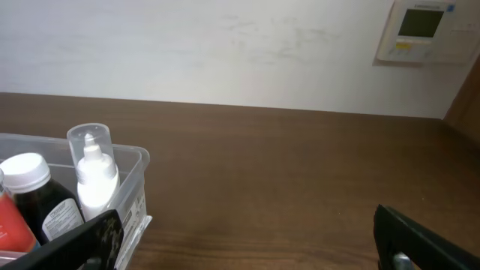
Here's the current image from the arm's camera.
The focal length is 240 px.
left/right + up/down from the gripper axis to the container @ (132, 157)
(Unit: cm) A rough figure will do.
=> left: 11 centimeters, down: 6 centimeters
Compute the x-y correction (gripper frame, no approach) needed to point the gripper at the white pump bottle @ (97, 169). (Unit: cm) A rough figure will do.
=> left: 12 centimeters, down: 4 centimeters
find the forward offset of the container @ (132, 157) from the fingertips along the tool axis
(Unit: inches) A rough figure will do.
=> 6 inches
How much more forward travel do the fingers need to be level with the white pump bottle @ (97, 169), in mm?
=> 98 millimeters
